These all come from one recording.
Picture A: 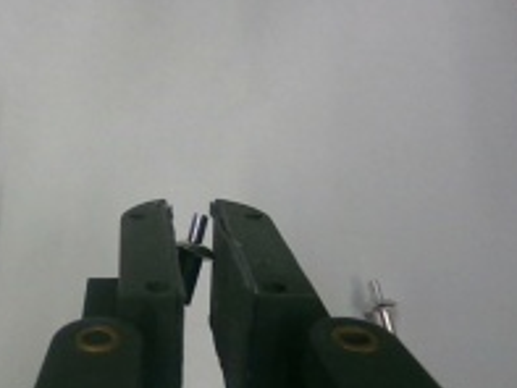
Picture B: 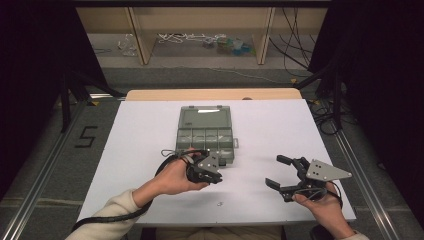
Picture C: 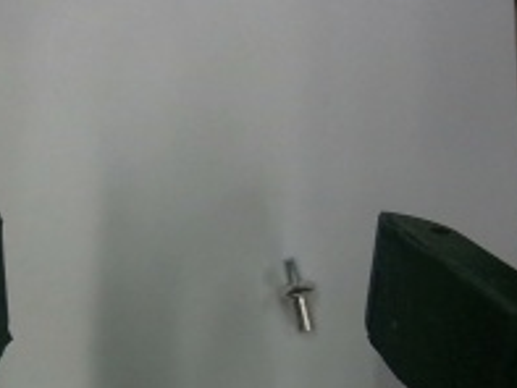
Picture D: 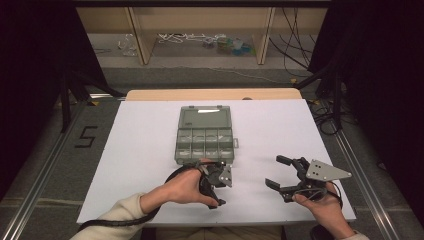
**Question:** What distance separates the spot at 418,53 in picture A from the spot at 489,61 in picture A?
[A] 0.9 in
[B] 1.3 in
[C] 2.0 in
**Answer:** A

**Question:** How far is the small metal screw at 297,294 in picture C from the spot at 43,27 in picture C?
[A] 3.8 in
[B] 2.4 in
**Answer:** A

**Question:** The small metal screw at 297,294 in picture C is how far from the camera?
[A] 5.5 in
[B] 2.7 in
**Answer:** A

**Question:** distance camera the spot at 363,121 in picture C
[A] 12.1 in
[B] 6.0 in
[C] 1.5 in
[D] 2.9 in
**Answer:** B

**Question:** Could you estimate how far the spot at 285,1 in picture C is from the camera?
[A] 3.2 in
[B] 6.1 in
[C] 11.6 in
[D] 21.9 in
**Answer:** B

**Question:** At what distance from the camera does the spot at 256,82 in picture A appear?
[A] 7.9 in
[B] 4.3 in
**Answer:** A

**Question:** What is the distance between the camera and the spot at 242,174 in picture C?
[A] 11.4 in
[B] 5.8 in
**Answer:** B

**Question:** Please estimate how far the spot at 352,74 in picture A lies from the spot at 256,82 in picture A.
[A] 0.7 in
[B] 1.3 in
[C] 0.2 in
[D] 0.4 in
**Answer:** B

